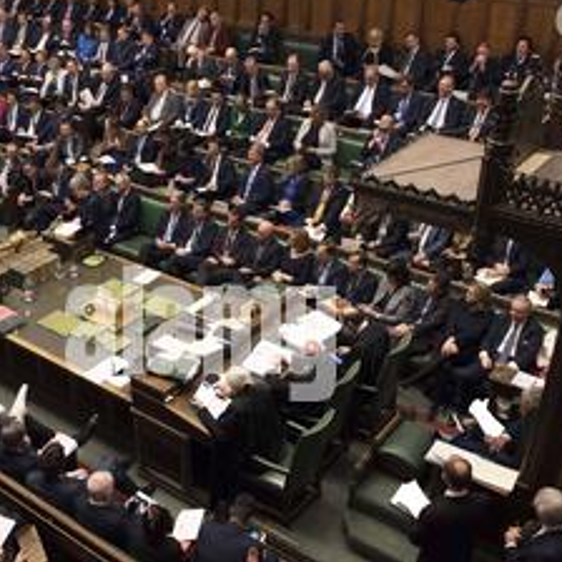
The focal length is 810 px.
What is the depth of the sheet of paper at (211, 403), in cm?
643.2
